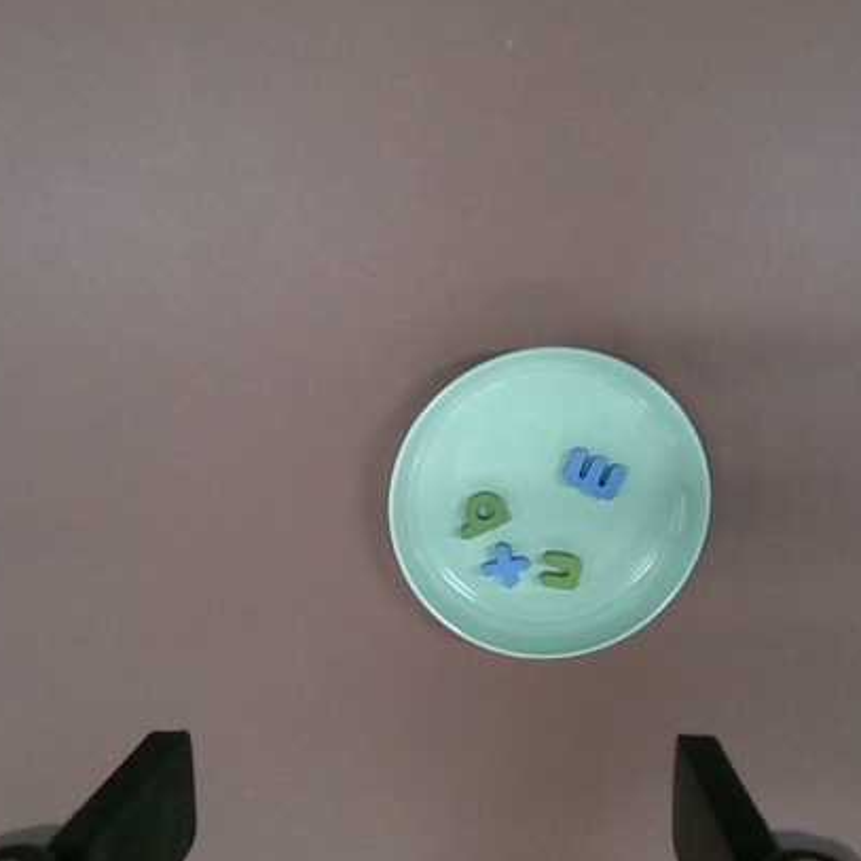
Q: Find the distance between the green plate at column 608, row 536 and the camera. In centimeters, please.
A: 53.8
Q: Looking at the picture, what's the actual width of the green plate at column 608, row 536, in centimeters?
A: 19.9
